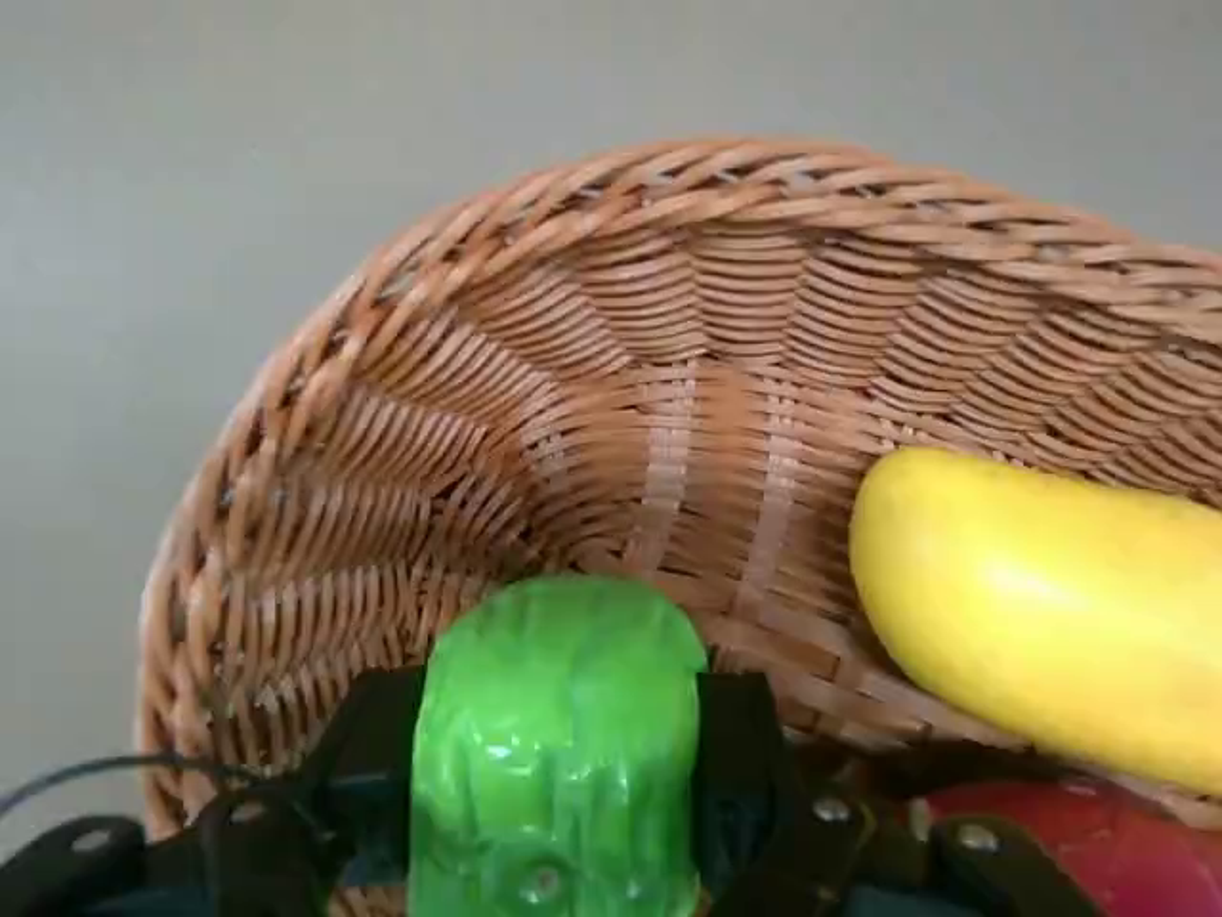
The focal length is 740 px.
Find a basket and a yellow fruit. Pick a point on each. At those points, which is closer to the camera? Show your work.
Basket: at (638, 362), depth ≈ 19.7 cm
Yellow fruit: at (1041, 600), depth ≈ 15.2 cm
Comparison: 15.2 < 19.7
Closer: yellow fruit
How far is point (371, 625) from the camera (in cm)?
19.8
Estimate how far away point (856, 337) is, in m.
0.180
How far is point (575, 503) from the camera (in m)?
0.205
